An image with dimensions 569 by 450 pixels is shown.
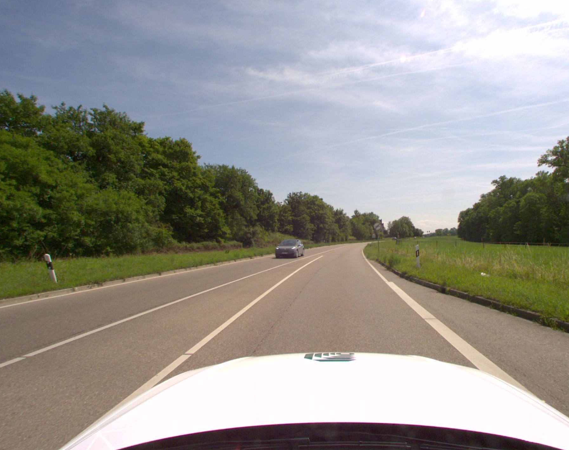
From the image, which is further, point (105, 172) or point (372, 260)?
point (105, 172)

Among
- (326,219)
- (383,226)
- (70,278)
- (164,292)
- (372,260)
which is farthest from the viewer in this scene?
(326,219)

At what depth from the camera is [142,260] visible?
1733 cm

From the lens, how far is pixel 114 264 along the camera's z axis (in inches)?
577

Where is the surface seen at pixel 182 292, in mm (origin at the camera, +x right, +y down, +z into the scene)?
(-2919, 1977, 9470)

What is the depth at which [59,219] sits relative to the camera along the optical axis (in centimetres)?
1796

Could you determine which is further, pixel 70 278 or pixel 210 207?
pixel 210 207

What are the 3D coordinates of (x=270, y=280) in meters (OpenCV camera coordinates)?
(-0.45, 2.07, 11.70)

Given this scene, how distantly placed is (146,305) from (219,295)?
1803mm

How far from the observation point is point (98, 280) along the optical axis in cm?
1108

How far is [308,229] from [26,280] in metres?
59.8

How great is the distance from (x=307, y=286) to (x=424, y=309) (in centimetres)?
432

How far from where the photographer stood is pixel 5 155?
16.5 m

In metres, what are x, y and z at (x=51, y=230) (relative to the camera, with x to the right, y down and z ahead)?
(-11.54, 0.30, 17.24)

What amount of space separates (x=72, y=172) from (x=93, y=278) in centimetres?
1358

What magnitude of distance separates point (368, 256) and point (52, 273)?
63.5 ft

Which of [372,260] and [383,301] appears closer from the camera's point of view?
[383,301]

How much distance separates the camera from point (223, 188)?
38.2 m

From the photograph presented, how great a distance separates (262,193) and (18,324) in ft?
173

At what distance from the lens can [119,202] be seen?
21.3m

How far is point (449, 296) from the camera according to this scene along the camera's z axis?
7.36m

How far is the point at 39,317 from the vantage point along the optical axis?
22.9ft

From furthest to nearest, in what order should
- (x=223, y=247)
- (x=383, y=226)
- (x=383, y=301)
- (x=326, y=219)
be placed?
1. (x=326, y=219)
2. (x=223, y=247)
3. (x=383, y=226)
4. (x=383, y=301)
